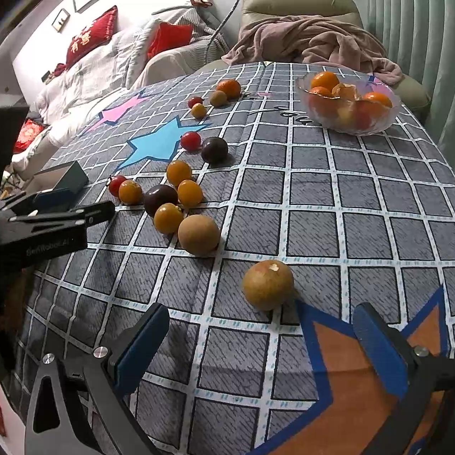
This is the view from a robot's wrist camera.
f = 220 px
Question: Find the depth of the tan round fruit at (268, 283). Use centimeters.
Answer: Its depth is about 10.4 centimeters.

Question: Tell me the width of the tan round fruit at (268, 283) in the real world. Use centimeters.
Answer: roughly 2.7 centimeters

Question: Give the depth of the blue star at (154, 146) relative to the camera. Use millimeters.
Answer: I'd say 230 millimeters.

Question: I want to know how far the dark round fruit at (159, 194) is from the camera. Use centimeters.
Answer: Close to 15.1 centimeters.

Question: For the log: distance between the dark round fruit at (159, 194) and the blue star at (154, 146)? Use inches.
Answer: roughly 5.0 inches

